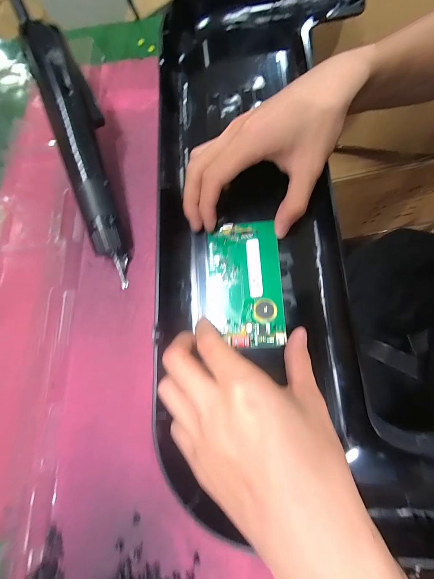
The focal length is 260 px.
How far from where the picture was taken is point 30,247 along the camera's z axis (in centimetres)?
26.8

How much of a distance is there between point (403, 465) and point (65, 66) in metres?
0.40

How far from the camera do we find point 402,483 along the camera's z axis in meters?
0.17

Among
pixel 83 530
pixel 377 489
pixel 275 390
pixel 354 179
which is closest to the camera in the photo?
pixel 275 390

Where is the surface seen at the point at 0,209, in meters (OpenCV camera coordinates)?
(-0.247, -0.091, 0.300)

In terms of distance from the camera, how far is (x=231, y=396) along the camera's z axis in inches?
5.72

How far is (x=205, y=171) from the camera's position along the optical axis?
208 millimetres

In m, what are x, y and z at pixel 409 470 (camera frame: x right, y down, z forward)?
(0.127, 0.119, 0.174)

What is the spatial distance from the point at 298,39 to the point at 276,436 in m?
0.42

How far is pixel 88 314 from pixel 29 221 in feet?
0.42

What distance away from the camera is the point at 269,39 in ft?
1.01

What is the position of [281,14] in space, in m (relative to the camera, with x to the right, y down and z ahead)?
(0.070, -0.300, 0.288)

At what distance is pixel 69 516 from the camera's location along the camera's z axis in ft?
0.67

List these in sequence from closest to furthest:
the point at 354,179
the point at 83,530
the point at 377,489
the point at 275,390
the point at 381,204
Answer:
the point at 275,390
the point at 377,489
the point at 83,530
the point at 354,179
the point at 381,204

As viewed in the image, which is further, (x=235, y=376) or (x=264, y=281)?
(x=264, y=281)

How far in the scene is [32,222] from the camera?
276 millimetres

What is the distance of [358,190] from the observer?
1.730 ft

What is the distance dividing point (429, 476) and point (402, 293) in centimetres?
23.9

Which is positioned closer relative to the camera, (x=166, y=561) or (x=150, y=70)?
(x=166, y=561)

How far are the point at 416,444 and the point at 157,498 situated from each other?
184 millimetres

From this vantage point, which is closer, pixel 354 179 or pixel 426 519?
pixel 426 519

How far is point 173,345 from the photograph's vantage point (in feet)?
0.60

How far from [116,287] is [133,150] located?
0.15 meters
